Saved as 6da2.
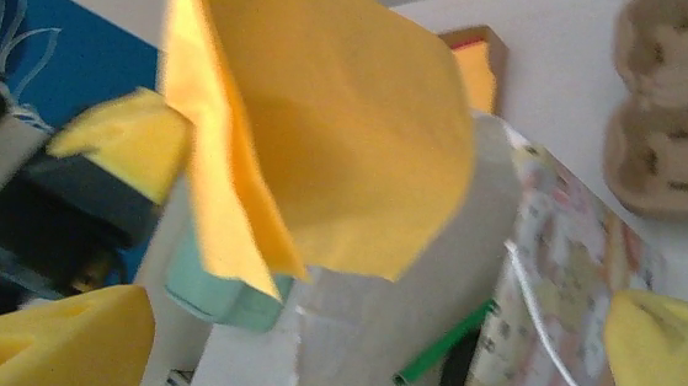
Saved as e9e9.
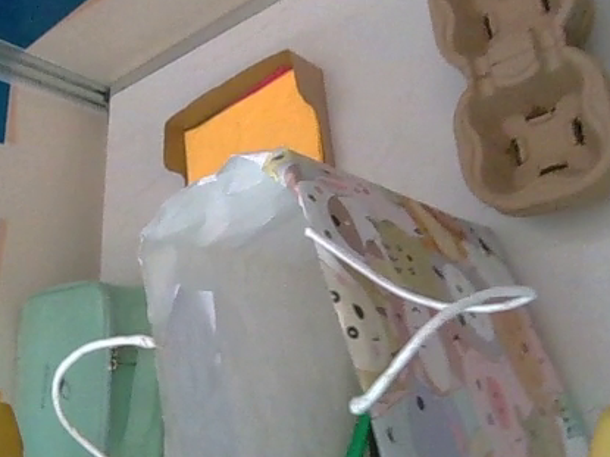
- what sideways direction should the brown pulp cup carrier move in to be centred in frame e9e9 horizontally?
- left
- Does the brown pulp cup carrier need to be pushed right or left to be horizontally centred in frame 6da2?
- left
